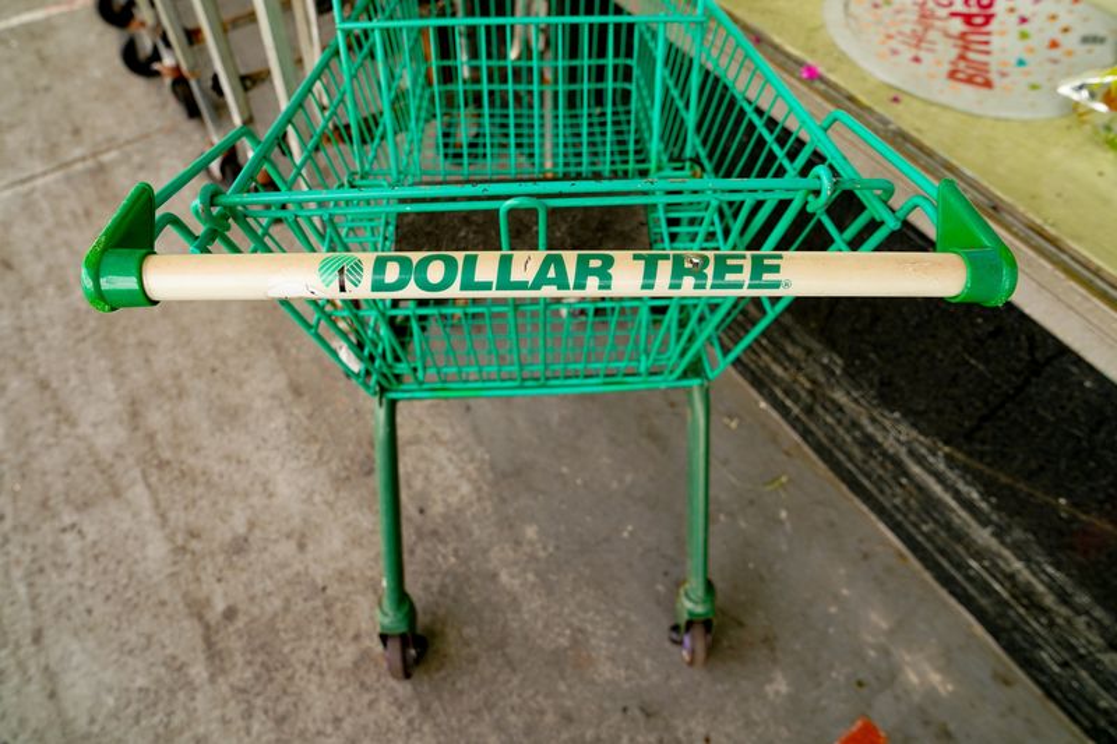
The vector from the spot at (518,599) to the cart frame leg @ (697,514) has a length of 24.6 cm.
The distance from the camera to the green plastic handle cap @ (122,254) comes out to 56.6 cm.
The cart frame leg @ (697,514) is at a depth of 101.6 cm.
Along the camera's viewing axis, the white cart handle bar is 57.6 cm out.
